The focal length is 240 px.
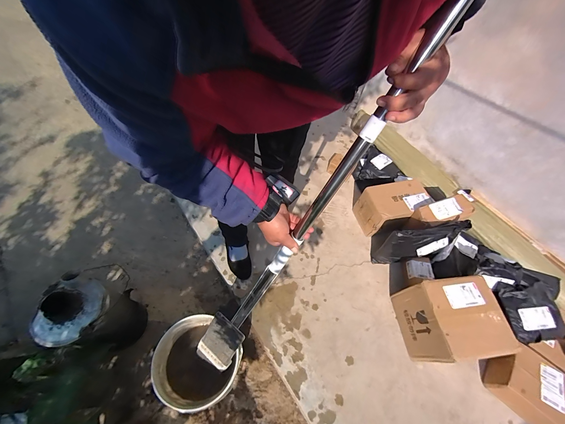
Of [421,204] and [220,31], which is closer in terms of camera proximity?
[220,31]

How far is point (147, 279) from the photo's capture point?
1080mm

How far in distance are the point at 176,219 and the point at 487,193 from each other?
5.127 ft

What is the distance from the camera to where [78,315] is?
0.674 metres

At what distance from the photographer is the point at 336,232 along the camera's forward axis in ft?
3.890

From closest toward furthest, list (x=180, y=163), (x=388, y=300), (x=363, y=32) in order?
(x=363, y=32) → (x=180, y=163) → (x=388, y=300)

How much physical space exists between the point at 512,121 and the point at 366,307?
3.250ft

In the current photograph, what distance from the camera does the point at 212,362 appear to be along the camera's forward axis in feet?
2.623

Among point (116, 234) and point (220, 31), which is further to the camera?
point (116, 234)

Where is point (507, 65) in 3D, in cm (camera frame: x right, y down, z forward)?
(89.2, -58.2, 96.6)

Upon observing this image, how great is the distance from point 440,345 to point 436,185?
0.776 metres

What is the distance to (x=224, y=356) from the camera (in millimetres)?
773

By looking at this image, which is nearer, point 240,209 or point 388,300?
point 240,209

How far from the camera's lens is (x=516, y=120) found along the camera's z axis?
100.8 cm

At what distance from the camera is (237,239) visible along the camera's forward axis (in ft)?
3.339

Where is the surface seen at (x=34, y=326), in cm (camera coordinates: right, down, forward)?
(-67.4, 31.1, 66.2)

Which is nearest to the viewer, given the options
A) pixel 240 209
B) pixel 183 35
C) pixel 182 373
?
pixel 183 35

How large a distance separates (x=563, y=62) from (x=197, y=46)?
132.3cm

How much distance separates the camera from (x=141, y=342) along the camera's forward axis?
95.1 centimetres

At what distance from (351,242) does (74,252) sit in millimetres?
1275

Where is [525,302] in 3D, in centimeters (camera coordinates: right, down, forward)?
(91.7, 34.3, 91.9)

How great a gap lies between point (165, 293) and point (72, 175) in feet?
2.970

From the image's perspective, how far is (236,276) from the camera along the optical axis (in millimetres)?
1009
